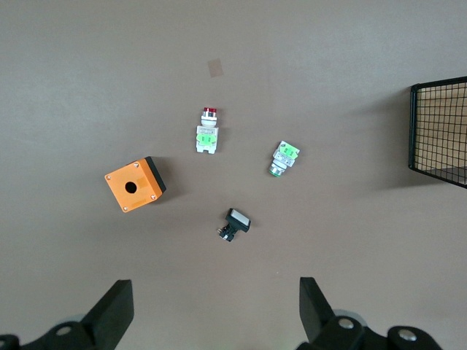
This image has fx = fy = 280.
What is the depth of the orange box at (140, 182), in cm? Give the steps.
Actual size ≈ 8.8 cm
Edges: (115, 195), (159, 174)
Apparent size = √((159 − 115)² + (195 − 174)²) = 49 px
Distance from the camera = focal length × actual size ÷ apparent size = 280 × 8.8 ÷ 49 = 50.3 cm
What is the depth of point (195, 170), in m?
0.558
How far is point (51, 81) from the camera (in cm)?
52.5
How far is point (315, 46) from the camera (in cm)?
49.7
